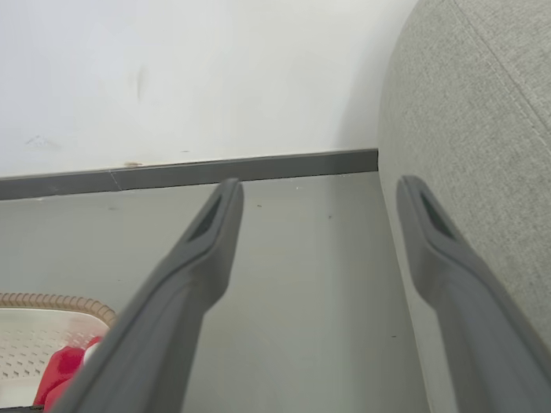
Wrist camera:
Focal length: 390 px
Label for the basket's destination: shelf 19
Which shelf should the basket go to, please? Shelf 19
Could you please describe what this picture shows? Two grey gripper fingers reach over a plain grey floor towards a white wall with a dark skirting board, with a grey fabric-covered piece of furniture on the right and part of a white basket holding something red at the lower left.
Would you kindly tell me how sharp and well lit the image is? The scene is evenly lit and fairly clear, though the nearby gripper fingers look slightly soft.
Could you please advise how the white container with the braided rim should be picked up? Grip it gently by its rim and keep it level so that nothing inside falls out.
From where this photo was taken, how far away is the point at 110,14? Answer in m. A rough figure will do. From the lens, the point at 110,14 is about 0.39 m away.
